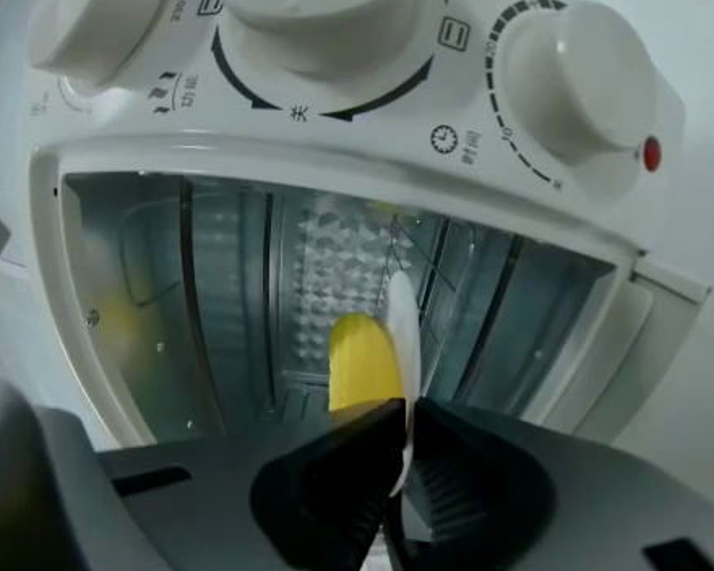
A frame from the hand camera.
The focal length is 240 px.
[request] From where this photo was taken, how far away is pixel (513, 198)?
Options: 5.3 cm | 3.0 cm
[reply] 5.3 cm
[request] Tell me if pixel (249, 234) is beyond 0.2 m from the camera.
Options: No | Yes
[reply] Yes
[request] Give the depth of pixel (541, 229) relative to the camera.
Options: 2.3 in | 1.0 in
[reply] 2.3 in
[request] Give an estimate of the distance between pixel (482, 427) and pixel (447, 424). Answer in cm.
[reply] 1.3 cm
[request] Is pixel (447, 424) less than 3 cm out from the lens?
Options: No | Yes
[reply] No
